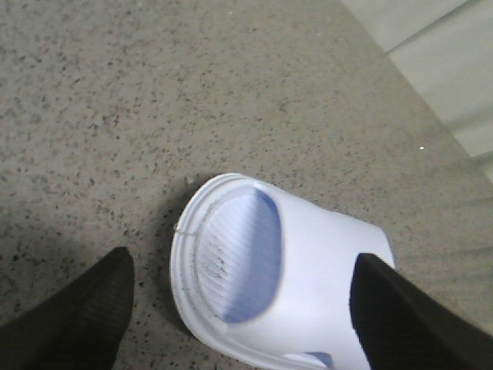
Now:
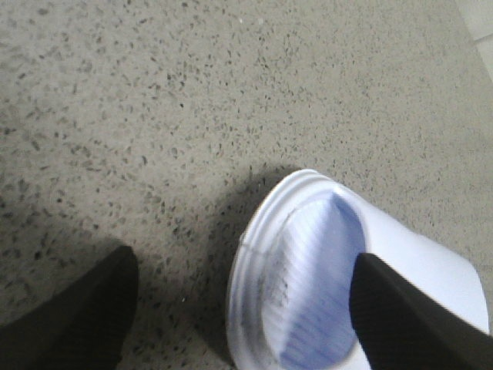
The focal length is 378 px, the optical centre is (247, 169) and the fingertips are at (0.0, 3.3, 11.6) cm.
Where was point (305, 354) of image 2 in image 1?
[246, 315]
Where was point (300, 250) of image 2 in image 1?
[233, 235]
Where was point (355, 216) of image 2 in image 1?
[274, 203]
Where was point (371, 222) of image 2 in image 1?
[286, 204]
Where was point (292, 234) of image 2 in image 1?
[222, 222]
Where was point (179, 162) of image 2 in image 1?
[122, 180]
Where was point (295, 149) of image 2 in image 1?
[224, 161]
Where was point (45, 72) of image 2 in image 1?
[5, 127]
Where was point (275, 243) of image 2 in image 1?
[204, 228]
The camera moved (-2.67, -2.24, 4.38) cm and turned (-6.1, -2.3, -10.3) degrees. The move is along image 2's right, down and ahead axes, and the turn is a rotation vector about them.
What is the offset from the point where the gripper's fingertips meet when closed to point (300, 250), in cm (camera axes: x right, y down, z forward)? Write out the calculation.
Match in image 1: (233, 235)
Lens distortion: small
With the camera's turn undone = (233, 235) rotated by (6.1, 2.3, 10.3) degrees = (240, 192)
Disparity in x = 240 - 300 = -60 px
Pixels from centre = 240 - 247 = -7 px
Depth = (focal length * move right - pixels from centre * move ahead) / disparity = (378 * (-2.67) - (-7) * 4.38) / (-60) = (-1009.26 - (-30.66)) / (-60) = -978.6 / (-60) = 16.3 cm
Right of the camera = (x - centre x) * depth / focal length = (300 - 247) * 16.3 / 378 = 2.3 cm
Down from the camera = (y - centre y) * depth / focal length = (250 - 169) * 16.3 / 378 = 3.5 cm
Offset = (right, down, depth) - fingertips = (2.3, 3.5, 16.3) - (0.0, 3.3, 11.6) = (2.3, 0.2, 4.7) cm
Between the fingers? no
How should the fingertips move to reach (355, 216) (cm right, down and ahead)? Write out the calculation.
Match in image 1: (274, 203)
Lens distortion: small
With the camera's turn undone = (274, 203) rotated by (6.1, 2.3, 10.3) degrees = (286, 169)
Disparity in x = 286 - 355 = -69 px
Pixels from centre = 286 - 247 = 39 px
Depth = (focal length * move right - pixels from centre * move ahead) / disparity = (378 * (-2.67) - 39 * 4.38) / (-69) = (-1009.26 - 170.82) / (-69) = -1180.08 / (-69) = 17.1 cm
Right of the camera = (x - centre x) * depth / focal length = (355 - 247) * 17.1 / 378 = 4.9 cm
Down from the camera = (y - centre y) * depth / focal length = (216 - 169) * 17.1 / 378 = 2.1 cm
Offset = (right, down, depth) - fingertips = (4.9, 2.1, 17.1) - (0.0, 3.3, 11.6) = (4.9, -1.2, 5.5) cm
Between the fingers? no
